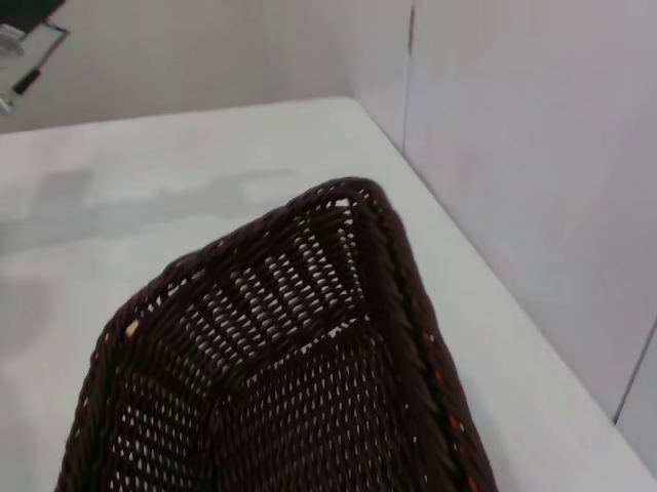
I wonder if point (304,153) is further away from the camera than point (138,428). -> yep
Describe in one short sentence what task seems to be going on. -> The camera is positioned over a woven basket, perhaps to put something in it or take something out.
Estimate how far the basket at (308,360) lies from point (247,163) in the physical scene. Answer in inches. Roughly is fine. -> 13 inches
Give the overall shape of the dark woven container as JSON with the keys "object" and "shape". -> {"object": "dark woven container", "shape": "rectangular with rounded corners"}
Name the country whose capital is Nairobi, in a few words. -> Kenya
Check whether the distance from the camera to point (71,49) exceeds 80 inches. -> nope
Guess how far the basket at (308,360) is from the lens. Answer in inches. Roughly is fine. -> 17 inches
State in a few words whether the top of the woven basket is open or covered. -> Open, with no lid
